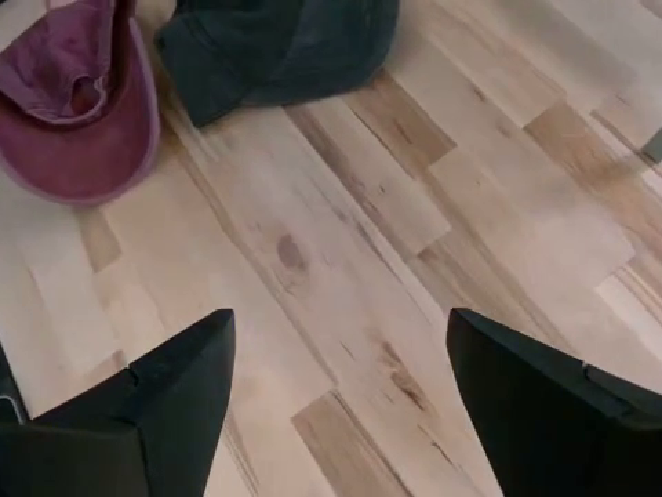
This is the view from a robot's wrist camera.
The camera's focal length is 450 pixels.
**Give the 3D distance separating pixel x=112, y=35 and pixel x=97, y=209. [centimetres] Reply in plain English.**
15.6 centimetres or so.

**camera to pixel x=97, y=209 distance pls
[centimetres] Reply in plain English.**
38.7 centimetres or so.

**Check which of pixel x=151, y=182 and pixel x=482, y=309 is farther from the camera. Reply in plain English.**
It's pixel x=151, y=182.

